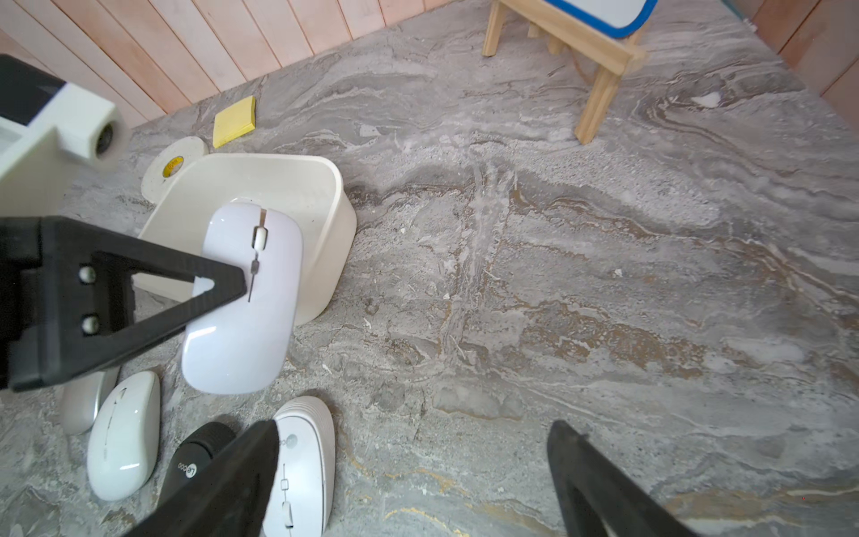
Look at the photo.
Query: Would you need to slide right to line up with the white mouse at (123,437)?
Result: Nope
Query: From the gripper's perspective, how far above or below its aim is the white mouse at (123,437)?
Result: Down: 17.6 centimeters
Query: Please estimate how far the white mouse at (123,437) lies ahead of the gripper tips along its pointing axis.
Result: 12.1 centimeters
